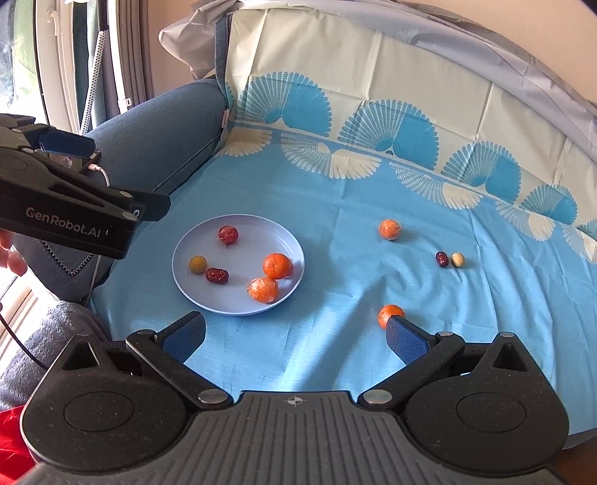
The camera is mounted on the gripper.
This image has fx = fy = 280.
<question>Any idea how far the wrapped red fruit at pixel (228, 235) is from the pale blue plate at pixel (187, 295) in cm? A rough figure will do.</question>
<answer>13</answer>
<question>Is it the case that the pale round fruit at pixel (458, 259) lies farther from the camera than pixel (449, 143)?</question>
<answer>no</answer>
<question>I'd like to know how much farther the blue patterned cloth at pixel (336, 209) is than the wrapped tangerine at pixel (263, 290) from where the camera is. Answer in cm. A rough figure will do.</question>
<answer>18</answer>
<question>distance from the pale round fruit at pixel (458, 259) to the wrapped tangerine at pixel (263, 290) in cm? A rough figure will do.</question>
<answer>35</answer>
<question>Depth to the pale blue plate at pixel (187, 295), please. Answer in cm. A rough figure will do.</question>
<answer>34</answer>
